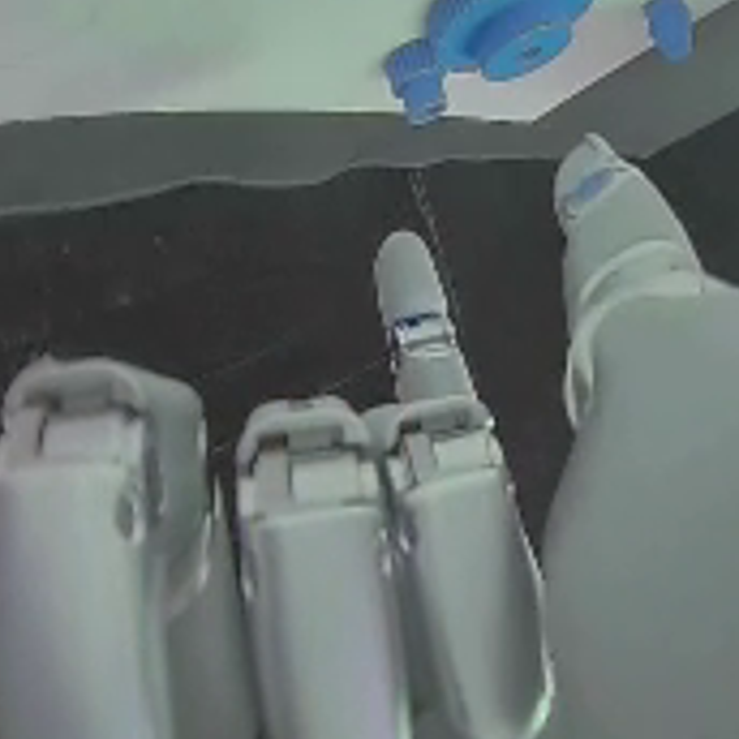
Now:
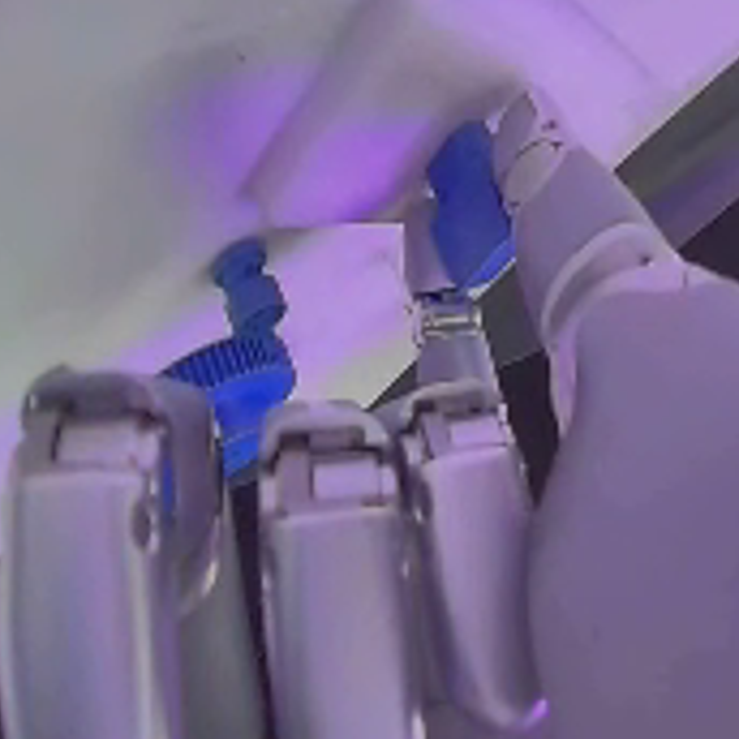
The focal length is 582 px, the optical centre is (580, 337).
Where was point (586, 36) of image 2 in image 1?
out of view
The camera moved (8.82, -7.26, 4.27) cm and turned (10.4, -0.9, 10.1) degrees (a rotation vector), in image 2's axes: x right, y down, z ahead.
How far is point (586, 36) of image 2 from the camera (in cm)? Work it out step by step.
Same point in image 1: out of view, so can't triangulate
Estimated depth ≈ 14.0 cm
